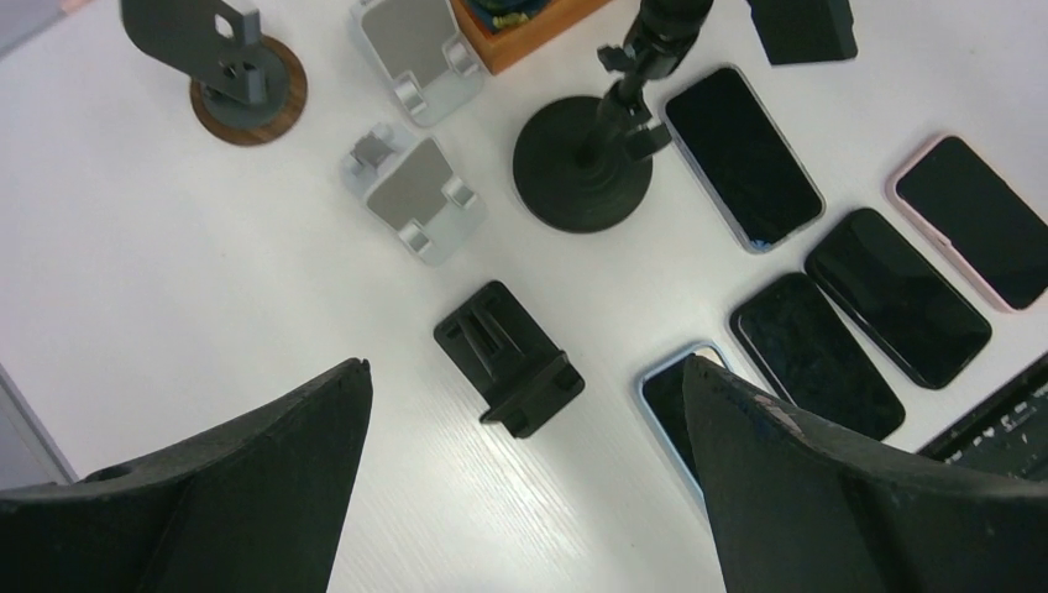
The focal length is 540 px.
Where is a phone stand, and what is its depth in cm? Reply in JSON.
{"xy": [496, 345], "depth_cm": 37.3}
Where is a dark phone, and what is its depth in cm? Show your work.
Pixel: (883, 283)
Endpoints: (831, 231), (965, 366)
Size in pixels = √((965 − 831)² + (366 − 231)²) = 190 px
True size ≈ 15.2 cm
Depth = focal length × true size ÷ size in pixels = 540 × 15.2 ÷ 190 = 43.2 cm
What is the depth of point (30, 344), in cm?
42.2
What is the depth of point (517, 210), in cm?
43.5
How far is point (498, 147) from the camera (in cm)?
43.8
